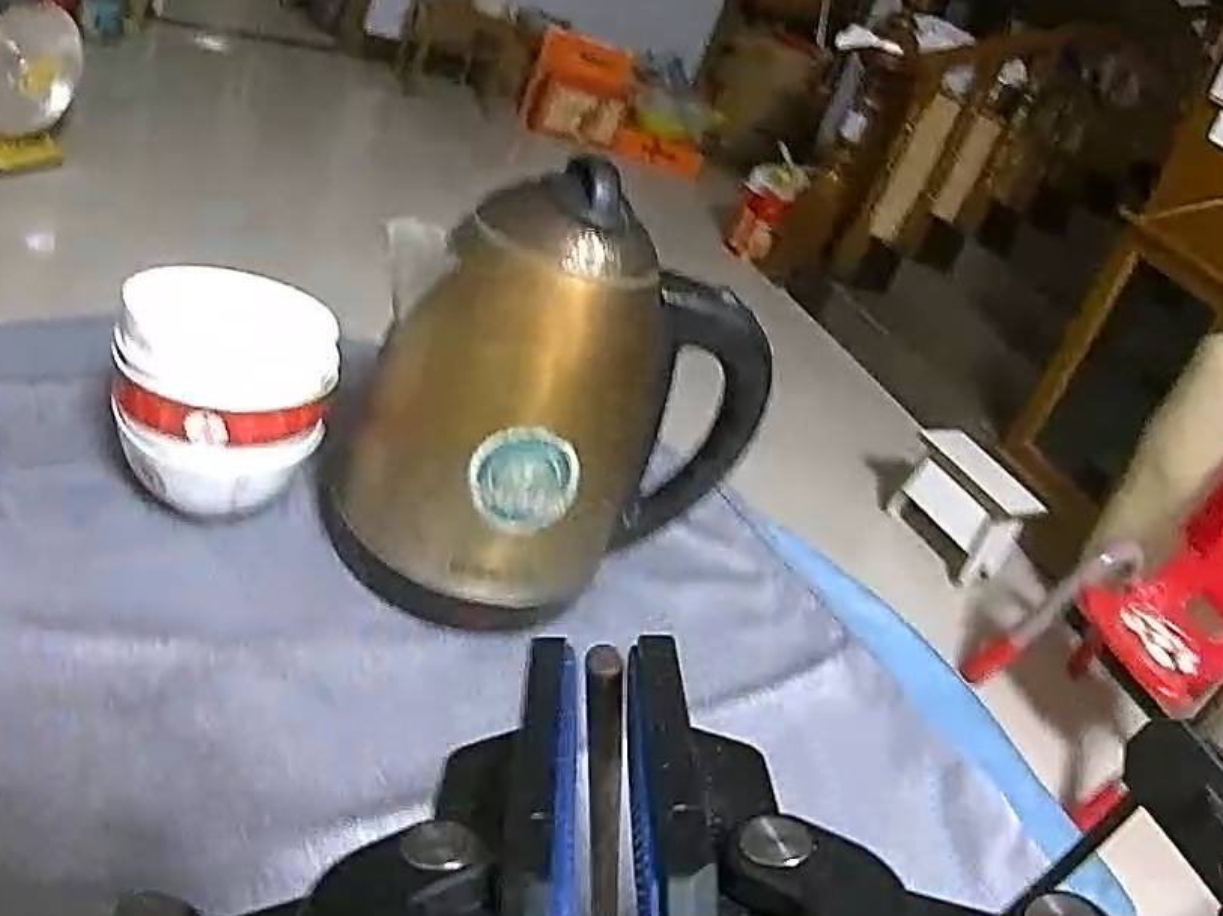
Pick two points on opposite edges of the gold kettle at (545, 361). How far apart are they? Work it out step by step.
Physical span ≈ 22.8 cm
Edge pixels: (339, 556), (658, 256)
Apparent span = sqrt((658 - 339)^2 + (556 - 256)^2) = 438 px
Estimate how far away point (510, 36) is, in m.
4.13
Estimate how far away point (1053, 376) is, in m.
2.19
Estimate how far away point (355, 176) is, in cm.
281.4
